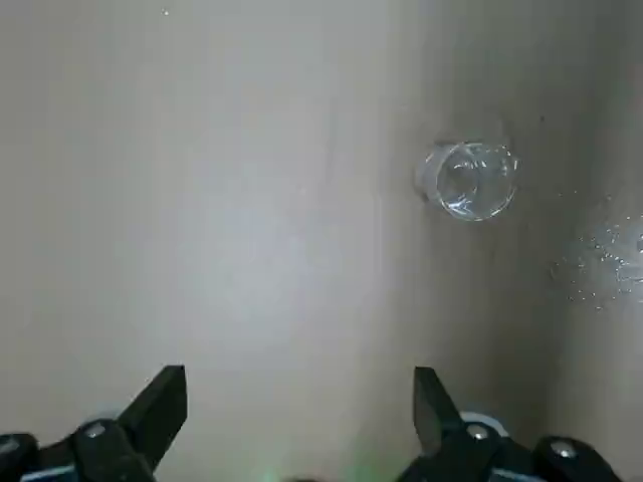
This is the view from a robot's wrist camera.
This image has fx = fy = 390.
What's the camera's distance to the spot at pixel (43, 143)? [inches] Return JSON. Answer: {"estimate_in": 22.7}
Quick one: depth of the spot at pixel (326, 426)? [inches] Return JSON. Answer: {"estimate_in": 25.9}
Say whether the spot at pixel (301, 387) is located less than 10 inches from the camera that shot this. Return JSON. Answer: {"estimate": false}
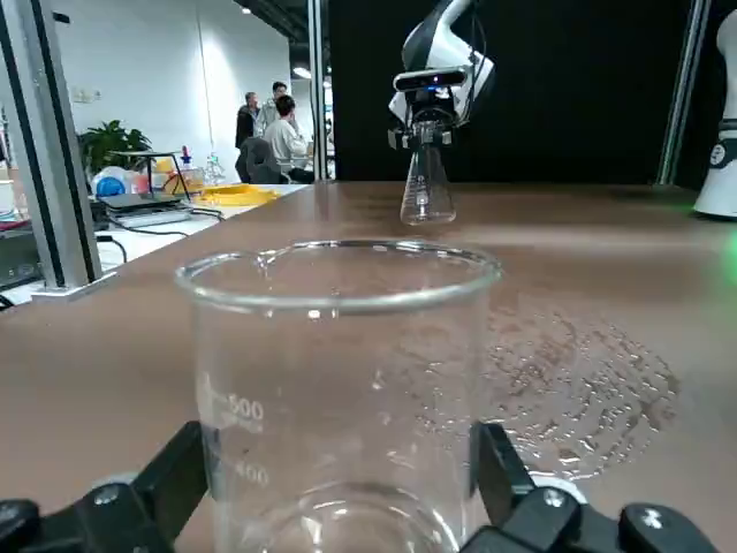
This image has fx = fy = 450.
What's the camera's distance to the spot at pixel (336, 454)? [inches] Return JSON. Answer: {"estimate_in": 5.0}
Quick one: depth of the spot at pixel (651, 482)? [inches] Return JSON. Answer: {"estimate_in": 8.3}
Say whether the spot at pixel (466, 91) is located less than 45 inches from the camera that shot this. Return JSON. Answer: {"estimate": true}
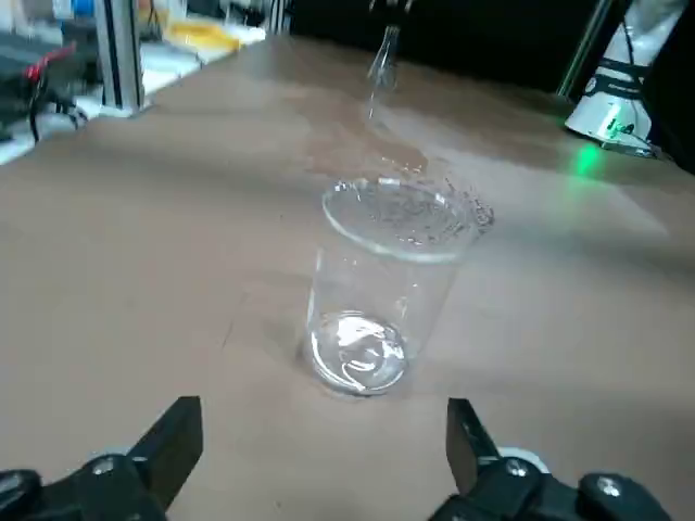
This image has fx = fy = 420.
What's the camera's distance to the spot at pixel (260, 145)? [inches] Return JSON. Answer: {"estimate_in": 24.4}
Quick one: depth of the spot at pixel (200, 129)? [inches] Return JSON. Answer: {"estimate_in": 24.6}
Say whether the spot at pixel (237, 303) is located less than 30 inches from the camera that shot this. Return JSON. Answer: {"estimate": true}
